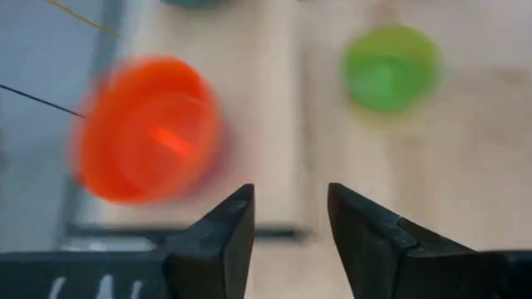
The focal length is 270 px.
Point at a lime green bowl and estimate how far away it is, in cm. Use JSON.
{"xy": [391, 67], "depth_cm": 37.7}
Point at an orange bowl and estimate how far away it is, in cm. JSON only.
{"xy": [150, 129], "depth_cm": 23.8}
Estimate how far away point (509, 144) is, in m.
0.318
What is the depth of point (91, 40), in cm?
182.3
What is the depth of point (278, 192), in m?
0.215
